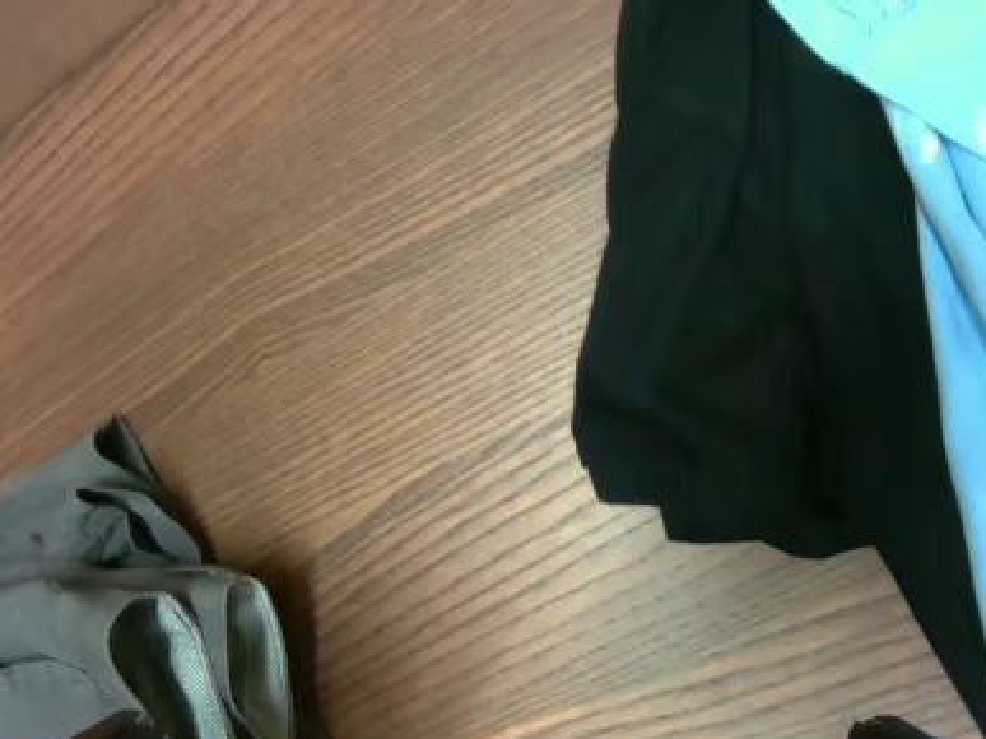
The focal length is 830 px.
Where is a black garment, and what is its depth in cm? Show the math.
Position in the image: (755, 421)
Edges: (576, 413), (931, 354)
Span in the image = √((931 - 576)² + (413 - 354)²) = 360 px
Actual span ≈ 13.2 cm
Distance from the camera = focal length × actual span / span in the image = 830 × 13.2 / 360 = 30.4 cm
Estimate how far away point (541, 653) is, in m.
0.365
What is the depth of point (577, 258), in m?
0.344
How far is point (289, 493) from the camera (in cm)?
39.2
